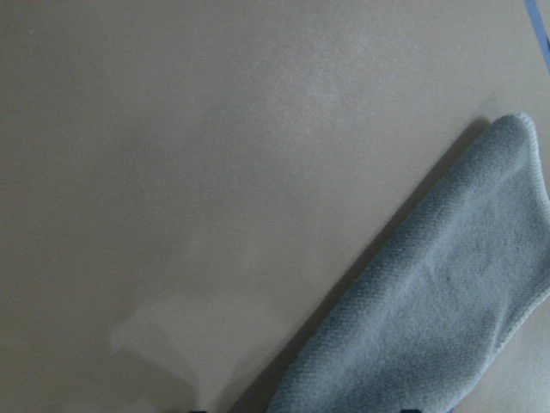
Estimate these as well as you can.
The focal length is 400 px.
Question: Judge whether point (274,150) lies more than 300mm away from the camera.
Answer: No.

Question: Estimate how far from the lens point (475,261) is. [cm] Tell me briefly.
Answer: The distance from the camera to point (475,261) is 22.7cm.

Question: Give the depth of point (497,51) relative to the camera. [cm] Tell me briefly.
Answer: Seen from the camera, point (497,51) lies at a depth of 22.3cm.

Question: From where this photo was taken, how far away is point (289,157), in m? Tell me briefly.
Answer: Along the camera's viewing axis, point (289,157) is 0.160m out.

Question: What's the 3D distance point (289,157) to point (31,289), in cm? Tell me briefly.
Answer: The estimated distance from point (31,289) to point (289,157) is 9.9cm.

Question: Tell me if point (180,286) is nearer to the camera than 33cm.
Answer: Yes.

